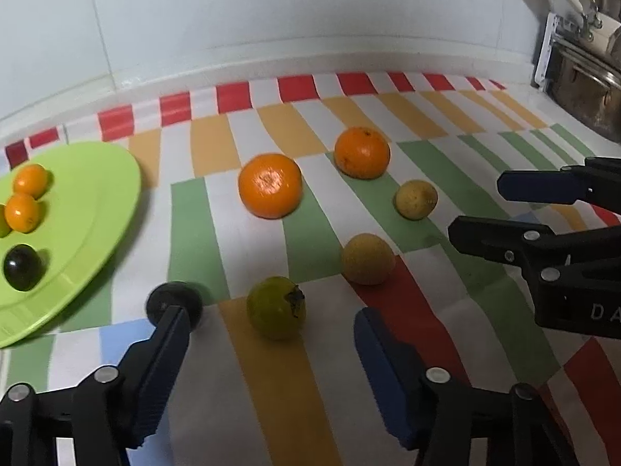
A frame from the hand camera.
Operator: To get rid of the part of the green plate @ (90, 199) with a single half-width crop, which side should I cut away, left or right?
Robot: left
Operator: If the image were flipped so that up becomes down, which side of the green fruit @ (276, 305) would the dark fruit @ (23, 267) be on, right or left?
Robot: left
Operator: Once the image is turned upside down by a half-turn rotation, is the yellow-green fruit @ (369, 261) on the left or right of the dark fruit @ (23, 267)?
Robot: left
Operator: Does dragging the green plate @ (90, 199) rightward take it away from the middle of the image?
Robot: no
